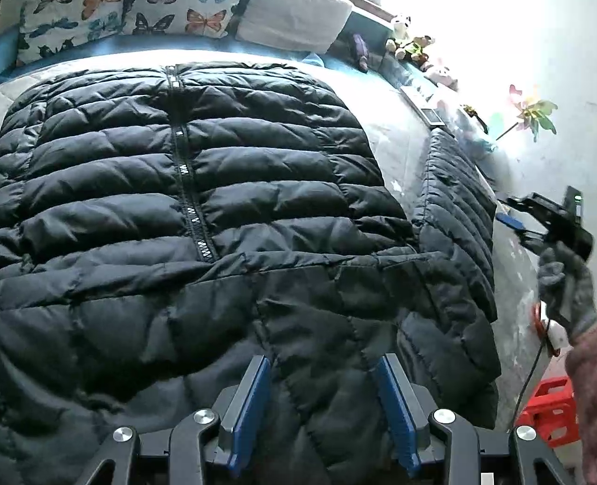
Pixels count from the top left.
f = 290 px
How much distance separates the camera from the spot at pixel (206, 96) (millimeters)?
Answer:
284mm
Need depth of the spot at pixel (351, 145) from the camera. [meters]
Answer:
0.348m
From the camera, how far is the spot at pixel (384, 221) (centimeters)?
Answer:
29.1cm
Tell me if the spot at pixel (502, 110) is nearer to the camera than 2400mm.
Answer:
yes
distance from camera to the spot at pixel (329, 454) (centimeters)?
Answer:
11.6cm
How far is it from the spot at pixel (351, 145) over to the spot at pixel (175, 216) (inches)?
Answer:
9.3in
